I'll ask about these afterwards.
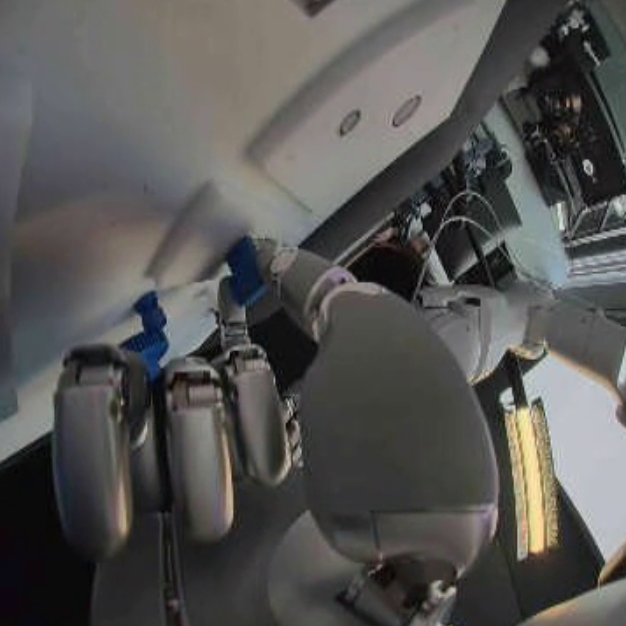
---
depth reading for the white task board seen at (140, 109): 1.5 in
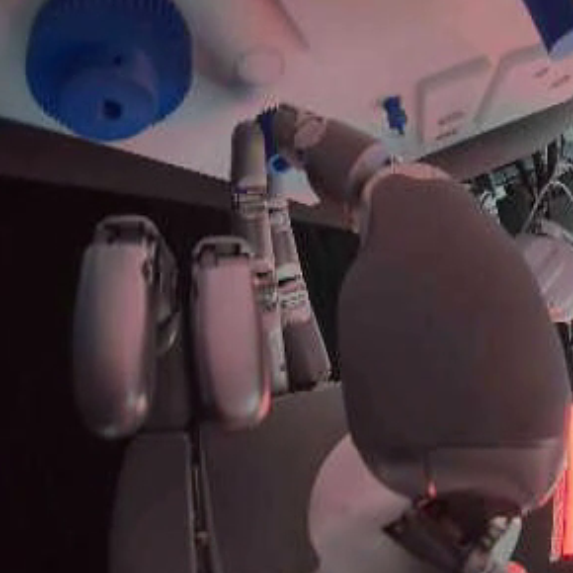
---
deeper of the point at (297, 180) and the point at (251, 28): the point at (297, 180)
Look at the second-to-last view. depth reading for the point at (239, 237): 4.9 in
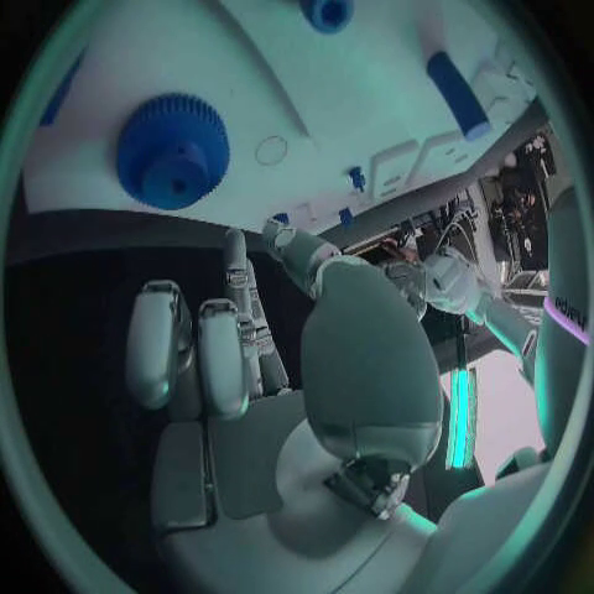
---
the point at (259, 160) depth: 4.0 in
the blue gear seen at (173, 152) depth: 2.0 in
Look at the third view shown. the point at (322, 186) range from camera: 6.5 in
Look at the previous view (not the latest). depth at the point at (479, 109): 6.5 in
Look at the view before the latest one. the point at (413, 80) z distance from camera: 5.1 in
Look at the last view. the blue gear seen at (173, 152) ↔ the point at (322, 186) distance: 5.9 in
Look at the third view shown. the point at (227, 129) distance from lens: 2.7 in
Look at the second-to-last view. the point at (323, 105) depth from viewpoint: 5.6 in
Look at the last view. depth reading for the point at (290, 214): 8.2 in
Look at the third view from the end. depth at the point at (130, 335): 4.9 in
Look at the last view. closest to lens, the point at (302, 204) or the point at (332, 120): the point at (332, 120)
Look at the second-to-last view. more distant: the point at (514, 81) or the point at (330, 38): the point at (514, 81)
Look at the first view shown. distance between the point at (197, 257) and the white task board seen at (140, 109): 2.8 in
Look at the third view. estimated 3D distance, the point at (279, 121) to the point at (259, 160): 1.2 in
